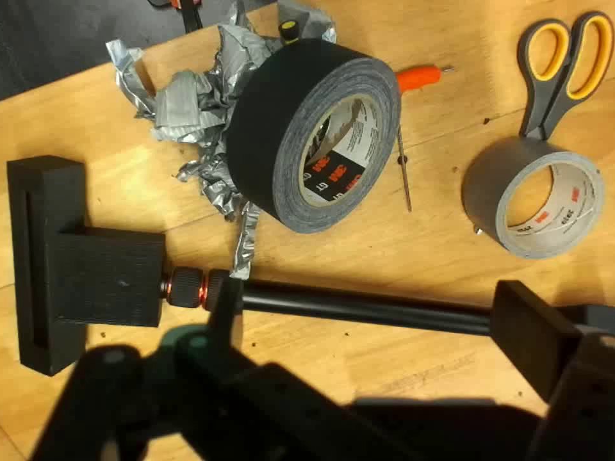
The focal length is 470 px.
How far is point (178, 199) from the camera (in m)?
0.406
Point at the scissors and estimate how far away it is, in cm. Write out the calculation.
Location: (551, 98)
Endpoints: (524, 76), (604, 74)
Apparent span = sqrt((604 - 524)^2 + (76 - 74)^2) = 80 px
True span: about 6.7 cm
Depth = focal length * true span / apparent span = 470 * 6.7 / 80 = 39.4 cm
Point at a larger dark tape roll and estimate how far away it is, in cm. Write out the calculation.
Location: (315, 119)
Endpoints: (270, 213), (352, 51)
Apparent span = sqrt((352 - 270)^2 + (213 - 51)^2) = 182 px
True span: about 11.3 cm
Depth = focal length * true span / apparent span = 470 * 11.3 / 182 = 29.2 cm
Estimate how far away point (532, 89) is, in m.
0.392
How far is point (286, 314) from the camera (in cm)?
41.2
